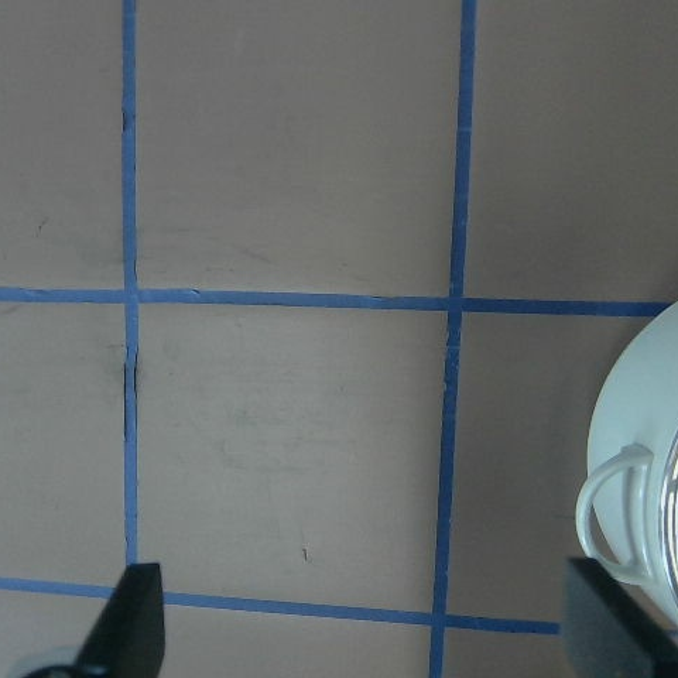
Would you say the pot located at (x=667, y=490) is left or right of the gripper?
Answer: right
How far away along the pointing direction is the pot from the gripper fingertips, in cm?
Answer: 17.2
